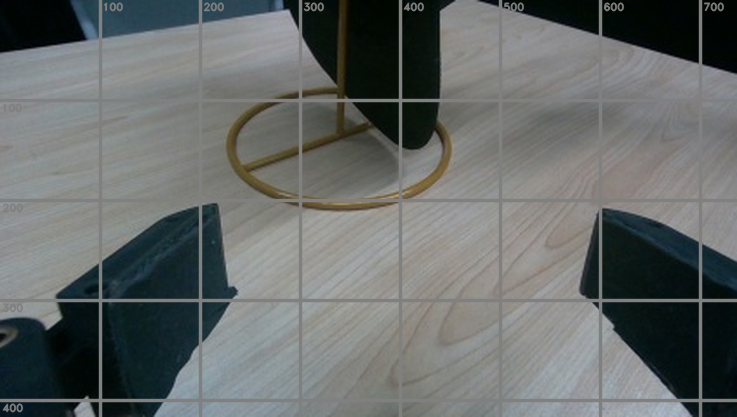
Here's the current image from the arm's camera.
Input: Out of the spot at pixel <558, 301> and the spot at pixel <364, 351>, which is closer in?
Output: spot at pixel <364, 351>
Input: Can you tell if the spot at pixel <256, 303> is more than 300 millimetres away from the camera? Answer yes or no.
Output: no
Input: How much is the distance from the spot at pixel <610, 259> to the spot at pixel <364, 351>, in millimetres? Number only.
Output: 105
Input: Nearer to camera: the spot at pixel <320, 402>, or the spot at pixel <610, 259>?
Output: spot at pixel <610, 259>
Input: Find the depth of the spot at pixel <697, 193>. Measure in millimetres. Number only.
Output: 251
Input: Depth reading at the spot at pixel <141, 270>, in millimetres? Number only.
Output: 64
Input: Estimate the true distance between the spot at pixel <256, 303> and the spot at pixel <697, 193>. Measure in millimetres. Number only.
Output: 288
